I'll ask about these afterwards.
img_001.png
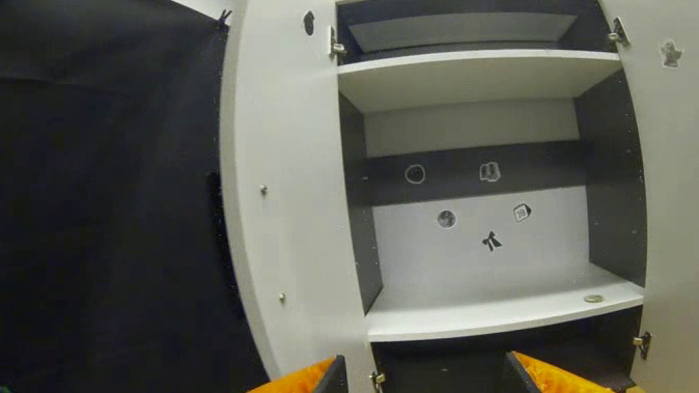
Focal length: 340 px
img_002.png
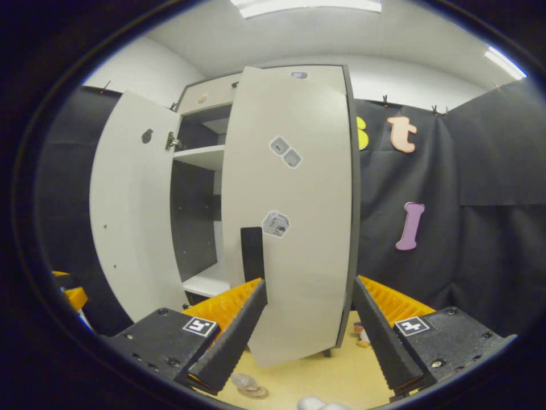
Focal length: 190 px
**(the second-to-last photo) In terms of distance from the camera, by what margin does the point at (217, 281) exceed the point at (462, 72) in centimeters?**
The point at (217, 281) sits 45.5 centimeters further back.

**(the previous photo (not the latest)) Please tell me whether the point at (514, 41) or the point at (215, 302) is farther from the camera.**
The point at (215, 302) is the more distant one.

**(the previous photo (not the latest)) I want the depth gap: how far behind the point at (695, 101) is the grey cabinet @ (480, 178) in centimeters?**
Around 43.0 centimeters deeper.

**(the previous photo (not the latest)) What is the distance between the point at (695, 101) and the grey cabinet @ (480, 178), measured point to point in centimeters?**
About 45.6 centimeters.

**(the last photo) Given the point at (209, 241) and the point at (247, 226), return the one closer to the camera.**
Should be the point at (247, 226).

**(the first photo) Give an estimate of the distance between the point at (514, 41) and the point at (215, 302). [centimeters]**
Roughly 112.4 centimeters in a straight line.

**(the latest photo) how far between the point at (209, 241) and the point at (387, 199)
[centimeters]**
It's about 88.4 centimeters.

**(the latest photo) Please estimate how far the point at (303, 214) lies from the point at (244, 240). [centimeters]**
Looks like 12.8 centimeters.

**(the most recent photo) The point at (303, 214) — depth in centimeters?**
I'd say 35.0 centimeters.

